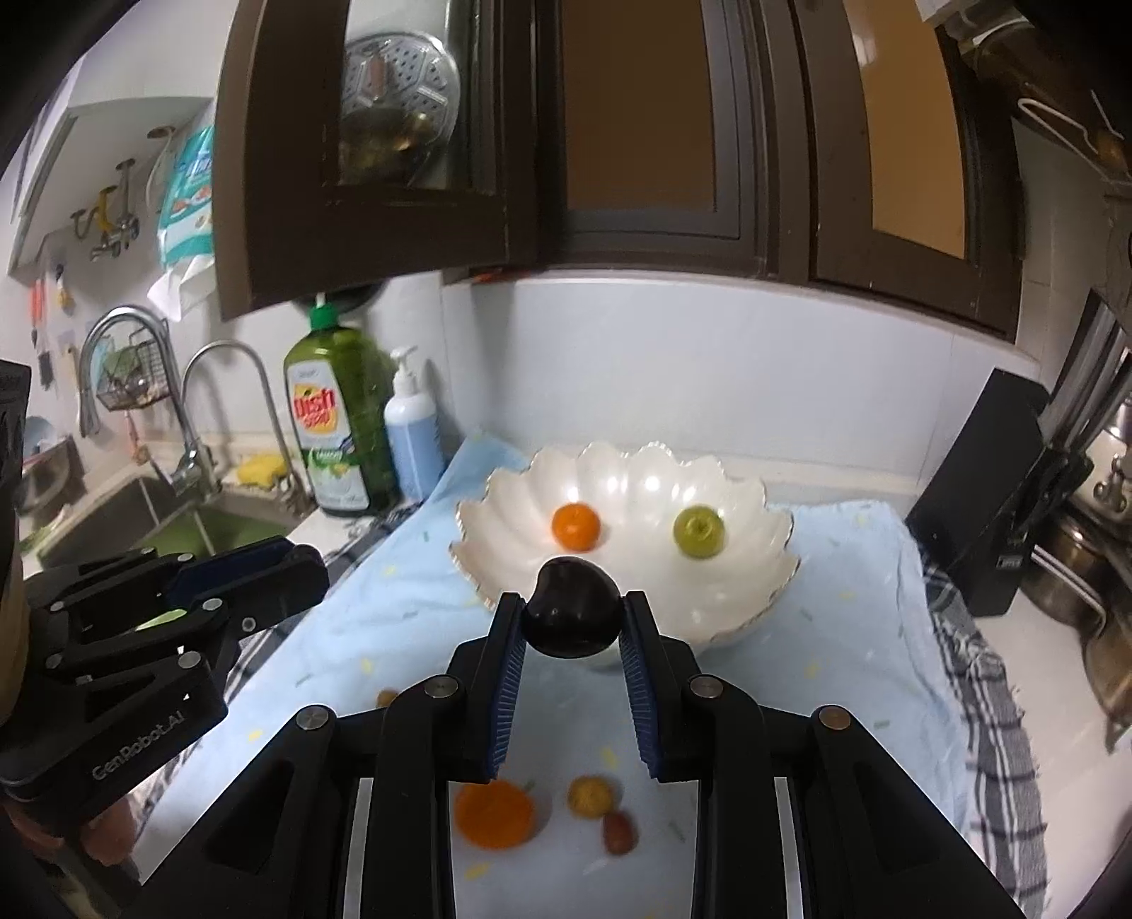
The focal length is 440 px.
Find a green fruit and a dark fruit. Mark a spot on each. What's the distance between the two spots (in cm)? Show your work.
Green fruit: at (697, 531), depth ≈ 37.4 cm
Dark fruit: at (572, 613), depth ≈ 10.8 cm
Difference across the image ≈ 11.2 cm
Depth difference = 37.4 − 10.8 = 26.6 cm
Straight-line distance = √(difference across the image² + depth difference²) = √(11.2² + 26.6²) = 28.9 cm
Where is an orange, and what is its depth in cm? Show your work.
Position in the image: (575, 524)
Edges: (551, 527), (600, 527)
Size in pixels = 600 − 551 = 49 px
Real size ≈ 4.5 cm
Depth = focal length × real size / size in pixels = 440 × 4.5 / 49 = 40.4 cm
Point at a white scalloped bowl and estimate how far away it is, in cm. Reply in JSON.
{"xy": [709, 601], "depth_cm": 34.3}
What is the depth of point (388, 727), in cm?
6.5
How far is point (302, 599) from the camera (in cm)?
12.7
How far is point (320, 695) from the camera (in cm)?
26.0
